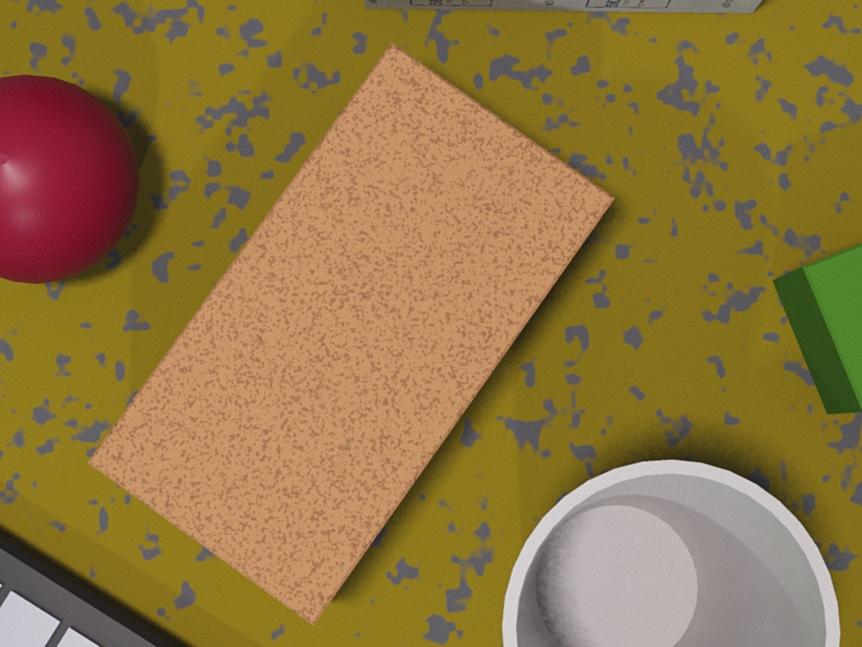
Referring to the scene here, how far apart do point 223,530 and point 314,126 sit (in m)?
0.127

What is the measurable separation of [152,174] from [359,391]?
0.345 ft

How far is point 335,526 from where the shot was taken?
352 millimetres

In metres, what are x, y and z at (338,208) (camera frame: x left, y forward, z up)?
(0.024, 0.359, 0.029)

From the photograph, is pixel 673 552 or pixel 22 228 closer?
pixel 22 228

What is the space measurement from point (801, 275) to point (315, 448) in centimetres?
14.0

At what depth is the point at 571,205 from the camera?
14.13 inches

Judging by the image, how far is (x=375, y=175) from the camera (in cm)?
36.0

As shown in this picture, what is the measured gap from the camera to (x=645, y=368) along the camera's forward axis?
1.338 ft

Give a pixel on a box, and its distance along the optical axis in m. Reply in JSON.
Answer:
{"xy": [351, 333], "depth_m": 0.356}

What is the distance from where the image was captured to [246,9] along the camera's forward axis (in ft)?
1.367

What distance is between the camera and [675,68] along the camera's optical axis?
1.363ft

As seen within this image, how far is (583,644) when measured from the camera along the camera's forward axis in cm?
39.7

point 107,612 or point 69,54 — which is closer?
point 107,612

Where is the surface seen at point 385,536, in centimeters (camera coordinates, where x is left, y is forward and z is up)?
(1.3, 40.4, -6.1)

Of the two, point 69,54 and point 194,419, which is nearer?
point 194,419

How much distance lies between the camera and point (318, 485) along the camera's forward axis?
0.353 meters

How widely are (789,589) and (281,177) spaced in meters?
0.186
